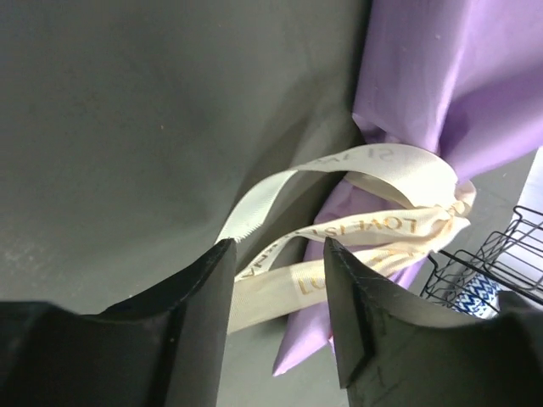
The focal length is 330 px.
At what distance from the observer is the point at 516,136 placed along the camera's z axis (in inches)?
5.53

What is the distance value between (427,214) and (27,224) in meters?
0.163

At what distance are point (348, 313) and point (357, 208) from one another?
3.67 inches

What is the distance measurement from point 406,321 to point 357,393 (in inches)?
1.71

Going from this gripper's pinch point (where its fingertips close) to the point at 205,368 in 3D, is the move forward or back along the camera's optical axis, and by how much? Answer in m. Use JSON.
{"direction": "back", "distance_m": 0.054}

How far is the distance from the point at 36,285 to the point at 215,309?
6.5 centimetres

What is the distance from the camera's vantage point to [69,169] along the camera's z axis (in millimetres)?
104

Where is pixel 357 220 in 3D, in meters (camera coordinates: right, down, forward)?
(0.041, 0.008, 0.168)

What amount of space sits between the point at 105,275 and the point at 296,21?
127 mm

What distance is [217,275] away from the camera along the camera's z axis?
111 millimetres

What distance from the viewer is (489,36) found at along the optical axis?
12.9 centimetres

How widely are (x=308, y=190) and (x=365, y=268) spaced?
0.090 m

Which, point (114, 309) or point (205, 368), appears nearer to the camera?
point (114, 309)

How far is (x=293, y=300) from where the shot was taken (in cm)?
17.4

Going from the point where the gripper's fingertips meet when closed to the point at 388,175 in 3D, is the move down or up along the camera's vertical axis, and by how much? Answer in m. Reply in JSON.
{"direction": "up", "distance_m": 0.031}

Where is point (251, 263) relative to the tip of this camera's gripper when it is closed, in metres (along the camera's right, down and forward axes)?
(-0.014, 0.013, 0.032)

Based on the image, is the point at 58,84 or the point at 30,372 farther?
the point at 58,84

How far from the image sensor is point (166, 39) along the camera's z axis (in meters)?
0.105

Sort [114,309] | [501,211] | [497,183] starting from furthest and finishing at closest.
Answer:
1. [501,211]
2. [497,183]
3. [114,309]

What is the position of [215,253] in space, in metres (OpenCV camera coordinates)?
(-0.022, 0.018, 0.122)

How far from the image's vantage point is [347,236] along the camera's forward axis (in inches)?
6.95

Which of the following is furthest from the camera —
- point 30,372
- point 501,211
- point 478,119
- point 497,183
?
point 501,211

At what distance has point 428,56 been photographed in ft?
0.414

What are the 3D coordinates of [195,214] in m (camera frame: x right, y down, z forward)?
(-0.035, 0.005, 0.146)

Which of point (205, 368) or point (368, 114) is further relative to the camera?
point (368, 114)

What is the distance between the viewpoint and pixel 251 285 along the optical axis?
0.577 feet

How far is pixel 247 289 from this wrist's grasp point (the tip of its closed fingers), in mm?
39
